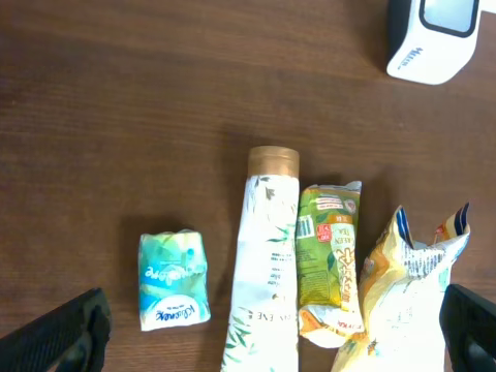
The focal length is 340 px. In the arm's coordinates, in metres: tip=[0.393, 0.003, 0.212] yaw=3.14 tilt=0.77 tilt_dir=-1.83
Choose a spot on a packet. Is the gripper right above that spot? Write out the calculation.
Packet: pixel (329, 305)
Spot straight below the gripper: (217, 289)
Gap right in the picture ≈ 0.092 m
Gap up in the picture ≈ -0.012 m
Picture right, in the arm's axes = (cos(yaw), sin(yaw)) = (cos(3.14), sin(3.14)) = (-1.000, 0.002)
Picture up, in the arm's axes = (-sin(yaw), cos(yaw)) = (-0.002, -1.000)
Move = gap right × picture right + gap up × picture up = 0.092 × (-1.000, 0.002) + (-0.012) × (-0.002, -1.000) = (-0.092, 0.012) m
New position = tip + move = (0.393, 0.003) + (-0.092, 0.012) = (0.301, 0.015) m
Length of the move = √((-0.092)² + 0.012²) = 0.093 m
Lined up (within 0.02 m)? 0.093 ≥ 0.02, so no
